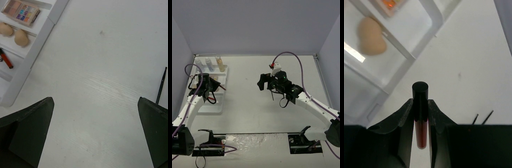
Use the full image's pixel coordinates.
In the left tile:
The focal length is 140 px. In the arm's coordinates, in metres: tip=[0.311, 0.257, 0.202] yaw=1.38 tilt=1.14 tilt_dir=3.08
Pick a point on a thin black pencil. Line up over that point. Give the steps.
Thin black pencil: pixel (161, 86)
Where the gripper would land: (119, 110)
Error right in the image ≈ 0.096 m
Error up in the image ≈ 0.050 m
Image right, in the arm's axes = (cos(yaw), sin(yaw)) = (cos(1.38), sin(1.38)) = (0.190, 0.982)
Image up, in the arm's axes = (-sin(yaw), cos(yaw)) = (-0.982, 0.190)
Move = error right · image right + error up · image up = 0.096 · (0.190, 0.982) + 0.050 · (-0.982, 0.190) = (-0.031, 0.104) m
Goal = tip + move = (0.311, 0.257) + (-0.031, 0.104) = (0.280, 0.361) m
Distance to move = √((-0.031)² + 0.104²) = 0.109 m
Already lined up (within 0.02 m)? 0.109 ≥ 0.02, so no
